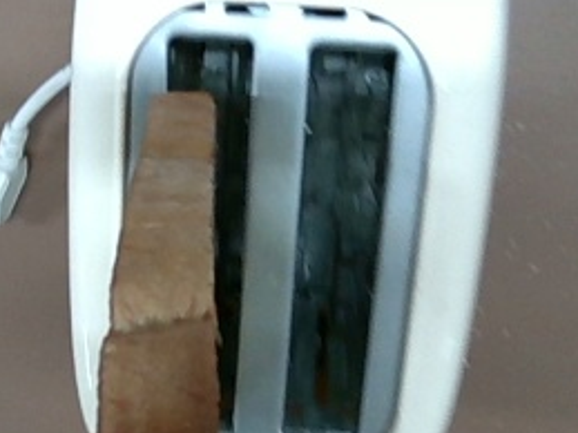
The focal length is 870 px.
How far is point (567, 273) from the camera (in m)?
0.417
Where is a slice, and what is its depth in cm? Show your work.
Pixel: (159, 329)
Edges: (111, 327), (218, 330)
Size in pixels = √((218 − 111)² + (330 − 327)²) = 107 px
Actual size ≈ 1.8 cm
Depth = focal length × actual size / size in pixels = 870 × 1.8 / 107 = 14.6 cm
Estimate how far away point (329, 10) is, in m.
0.247
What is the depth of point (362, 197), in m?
0.263
